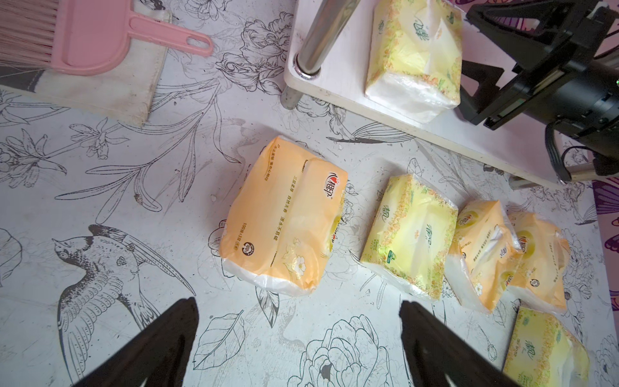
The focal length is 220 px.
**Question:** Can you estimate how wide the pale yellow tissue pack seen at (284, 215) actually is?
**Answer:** approx. 105 mm

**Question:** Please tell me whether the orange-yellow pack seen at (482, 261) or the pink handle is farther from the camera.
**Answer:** the orange-yellow pack

